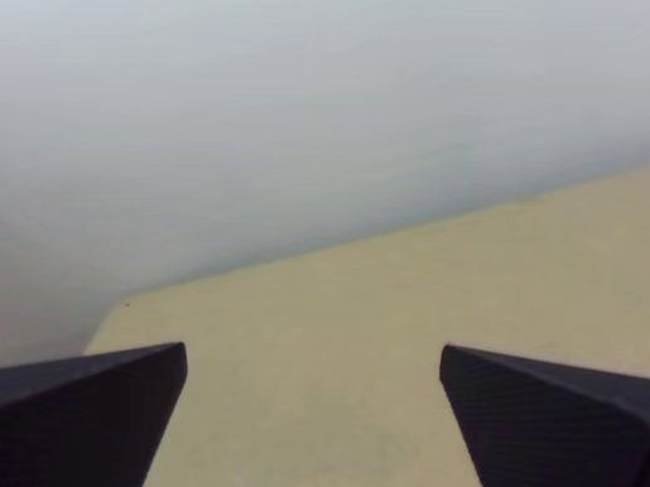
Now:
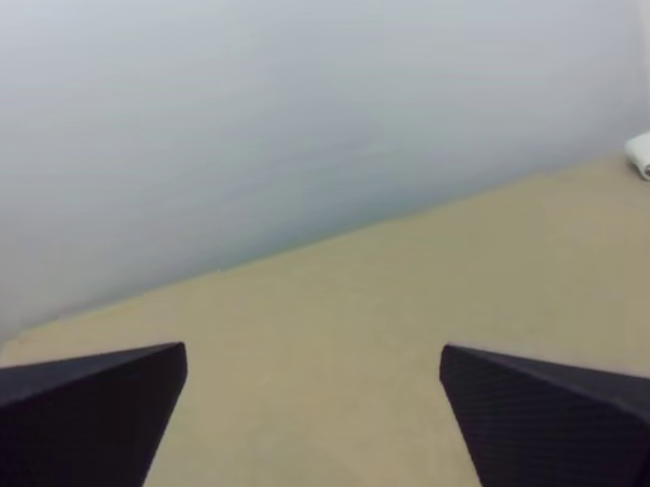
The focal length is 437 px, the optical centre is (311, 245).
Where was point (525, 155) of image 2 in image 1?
[634, 146]
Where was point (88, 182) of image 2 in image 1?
[206, 150]
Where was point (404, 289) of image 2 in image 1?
[530, 270]
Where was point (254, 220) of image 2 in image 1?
[373, 195]
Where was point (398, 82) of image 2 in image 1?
[515, 64]
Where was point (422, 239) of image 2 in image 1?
[543, 222]
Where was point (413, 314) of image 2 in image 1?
[541, 295]
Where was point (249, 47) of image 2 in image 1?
[370, 22]
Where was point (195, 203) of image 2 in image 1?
[314, 176]
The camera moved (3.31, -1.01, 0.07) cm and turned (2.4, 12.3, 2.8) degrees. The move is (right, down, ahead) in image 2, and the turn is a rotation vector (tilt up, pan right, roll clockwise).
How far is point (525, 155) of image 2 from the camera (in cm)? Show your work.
Match in image 1: (634, 146)
Lens distortion: too large to triangulate
Depth ≈ 75.6 cm
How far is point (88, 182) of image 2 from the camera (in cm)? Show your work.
Match in image 1: (206, 150)
Lens distortion: too large to triangulate
Depth ≈ 51.4 cm
